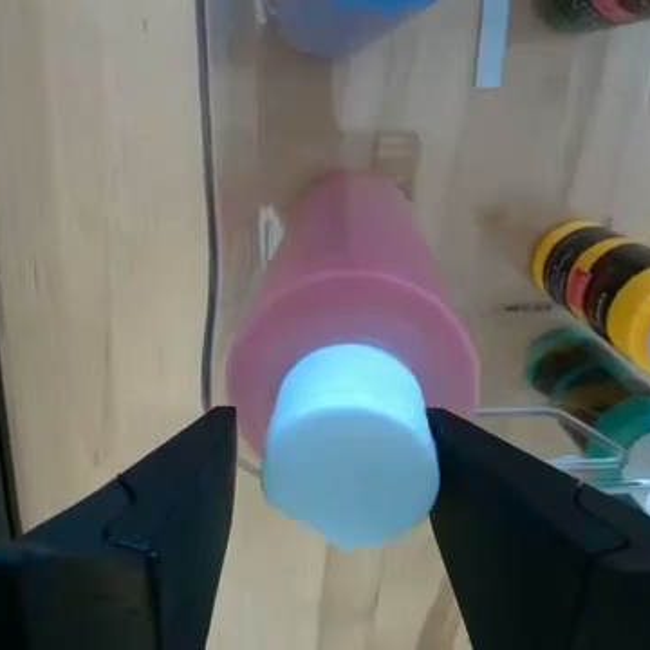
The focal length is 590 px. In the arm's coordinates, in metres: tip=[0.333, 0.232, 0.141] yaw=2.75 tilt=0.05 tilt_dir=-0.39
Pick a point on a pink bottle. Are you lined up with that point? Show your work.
Pink bottle: at (352, 354)
Spot straight below the gripper: (326, 432)
Error right in the image ≈ 0.004 m
Error up in the image ≈ 0.017 m
Image right, in the arm's axes = (cos(yaw), sin(yaw)) = (cos(2.75), sin(2.75)) = (-0.924, 0.382)
Image up, in the arm's axes = (-sin(yaw), cos(yaw)) = (-0.382, -0.924)
Move = error right · image right + error up · image up = 0.004 · (-0.924, 0.382) + 0.017 · (-0.382, -0.924) = (-0.010, -0.014) m
Target = tip + move = (0.333, 0.232) + (-0.010, -0.014) = (0.323, 0.218) m
Length of the move = √((-0.010)² + (-0.014)²) = 0.017 m
Lined up (within 0.02 m)? 0.017 < 0.02, so yes
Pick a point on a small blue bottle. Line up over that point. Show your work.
Small blue bottle: at (329, 33)
Spot straight below the gripper: (326, 432)
Error right in the image ≈ 0.004 m
Error up in the image ≈ 0.085 m
Image right, in the arm's axes = (cos(yaw), sin(yaw)) = (cos(2.75), sin(2.75)) = (-0.924, 0.382)
Image up, in the arm's axes = (-sin(yaw), cos(yaw)) = (-0.382, -0.924)
Move = error right · image right + error up · image up = 0.004 · (-0.924, 0.382) + 0.085 · (-0.382, -0.924) = (-0.036, -0.077) m
Target = tip + move = (0.333, 0.232) + (-0.036, -0.077) = (0.297, 0.155) m
Length of the move = √((-0.036)² + (-0.077)²) = 0.085 m
Lined up to begin with (within 0.02 m)? 0.085 ≥ 0.02, so no
